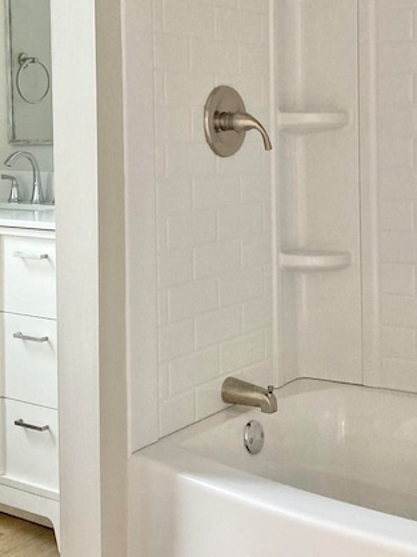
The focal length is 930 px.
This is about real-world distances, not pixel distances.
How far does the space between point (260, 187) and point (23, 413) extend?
3.33 ft

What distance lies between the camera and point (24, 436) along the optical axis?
9.47 feet

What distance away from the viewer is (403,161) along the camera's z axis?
2.56 m

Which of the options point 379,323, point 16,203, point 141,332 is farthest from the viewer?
point 16,203

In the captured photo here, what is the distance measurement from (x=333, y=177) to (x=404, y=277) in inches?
13.9

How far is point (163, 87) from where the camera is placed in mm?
2189

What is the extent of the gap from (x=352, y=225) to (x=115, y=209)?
0.86 metres

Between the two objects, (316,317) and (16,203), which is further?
(16,203)

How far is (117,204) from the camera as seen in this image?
2097mm

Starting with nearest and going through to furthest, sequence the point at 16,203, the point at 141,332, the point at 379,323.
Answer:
the point at 141,332 < the point at 379,323 < the point at 16,203

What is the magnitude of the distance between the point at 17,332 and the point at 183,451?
2.87 ft

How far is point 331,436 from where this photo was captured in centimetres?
262

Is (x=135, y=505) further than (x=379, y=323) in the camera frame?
No

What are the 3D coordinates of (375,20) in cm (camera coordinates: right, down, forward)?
(47, -72, 254)

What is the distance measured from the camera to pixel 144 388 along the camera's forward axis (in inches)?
87.5

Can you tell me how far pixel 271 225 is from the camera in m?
2.63

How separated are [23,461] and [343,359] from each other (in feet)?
3.34

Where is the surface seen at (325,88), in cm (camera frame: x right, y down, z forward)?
(34, -55, 265)

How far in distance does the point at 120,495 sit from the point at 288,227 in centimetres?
95

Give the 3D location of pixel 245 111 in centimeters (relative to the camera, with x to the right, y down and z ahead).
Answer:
(10, -45, 247)

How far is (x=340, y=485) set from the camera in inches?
101

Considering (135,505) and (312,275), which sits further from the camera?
(312,275)

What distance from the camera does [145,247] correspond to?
2188 mm
